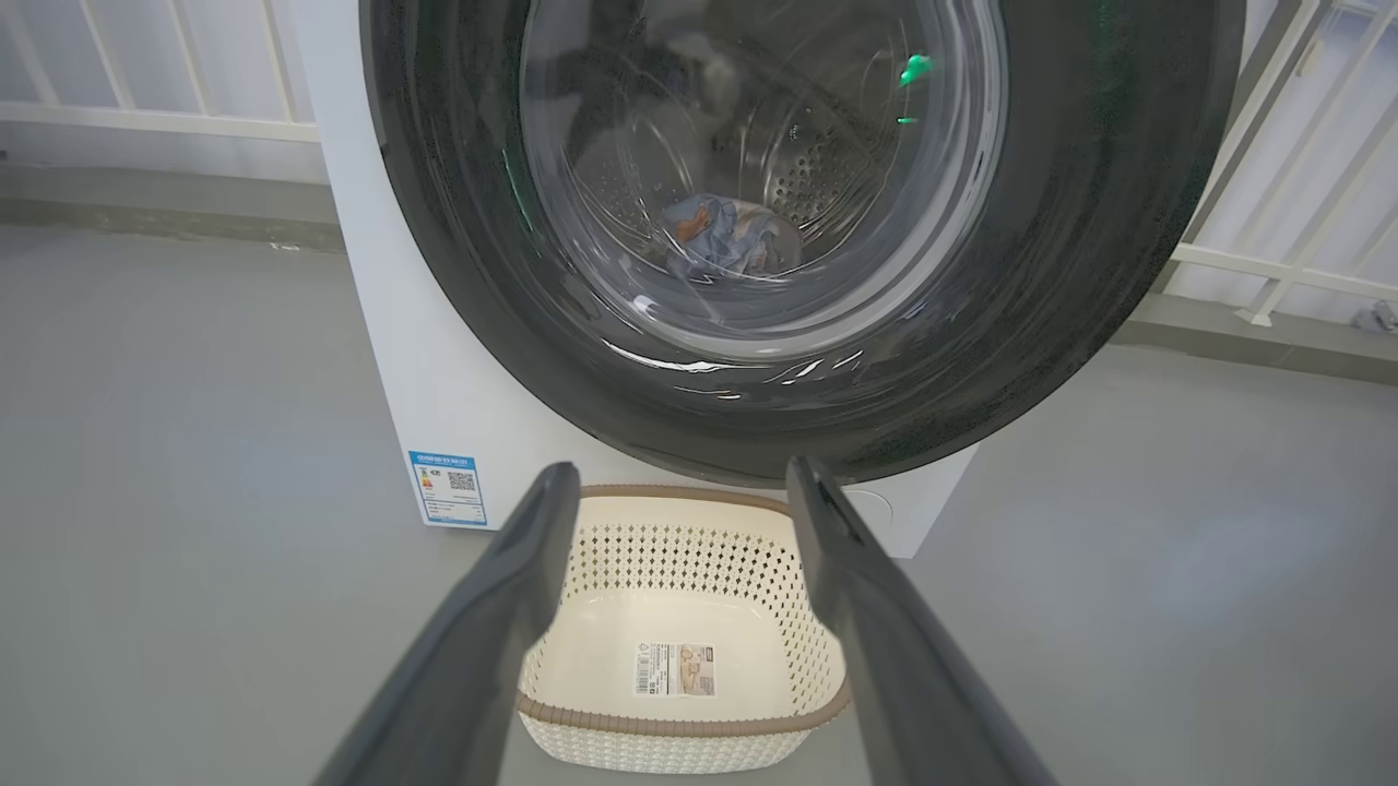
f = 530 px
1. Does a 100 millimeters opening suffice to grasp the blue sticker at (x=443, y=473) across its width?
Yes.
